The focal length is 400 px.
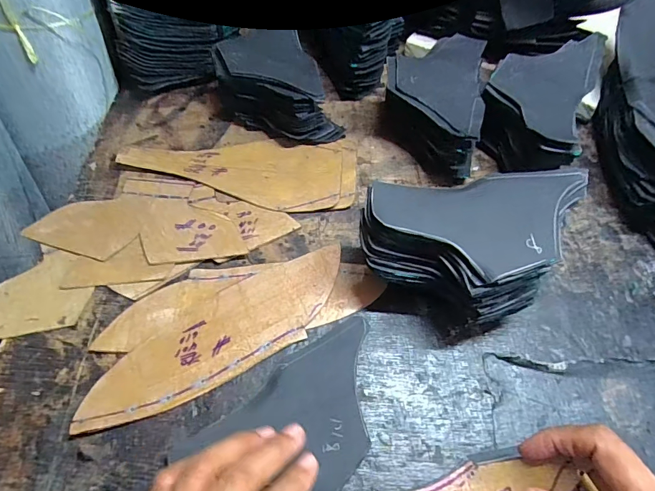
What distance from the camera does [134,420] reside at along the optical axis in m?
0.258

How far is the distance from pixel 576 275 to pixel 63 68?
1.618 feet

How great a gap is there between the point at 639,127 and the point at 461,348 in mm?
253

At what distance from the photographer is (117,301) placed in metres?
0.305

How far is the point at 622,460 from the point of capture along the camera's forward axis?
19.9 cm

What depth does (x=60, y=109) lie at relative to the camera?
397 millimetres

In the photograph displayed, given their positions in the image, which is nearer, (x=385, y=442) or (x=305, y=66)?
(x=385, y=442)

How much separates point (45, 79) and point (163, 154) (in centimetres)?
12.6

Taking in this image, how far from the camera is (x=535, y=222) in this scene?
26.4cm

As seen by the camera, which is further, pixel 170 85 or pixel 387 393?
pixel 170 85

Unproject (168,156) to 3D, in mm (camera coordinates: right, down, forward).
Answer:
(-152, -85, 386)

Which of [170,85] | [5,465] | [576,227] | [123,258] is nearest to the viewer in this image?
[5,465]

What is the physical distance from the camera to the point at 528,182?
28.7 centimetres

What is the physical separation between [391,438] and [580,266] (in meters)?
0.218

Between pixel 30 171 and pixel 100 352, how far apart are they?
0.261 meters

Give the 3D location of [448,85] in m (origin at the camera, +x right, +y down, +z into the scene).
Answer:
(0.114, -0.150, 0.380)

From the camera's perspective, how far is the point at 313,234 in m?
0.348

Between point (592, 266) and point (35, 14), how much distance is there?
0.518 meters

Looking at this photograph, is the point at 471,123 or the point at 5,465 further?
the point at 471,123

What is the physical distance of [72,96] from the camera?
0.394 metres

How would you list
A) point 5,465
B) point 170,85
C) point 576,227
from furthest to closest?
point 170,85, point 576,227, point 5,465

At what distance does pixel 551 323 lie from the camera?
0.312 meters

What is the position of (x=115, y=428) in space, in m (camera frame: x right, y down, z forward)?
(-0.134, 0.115, 0.255)
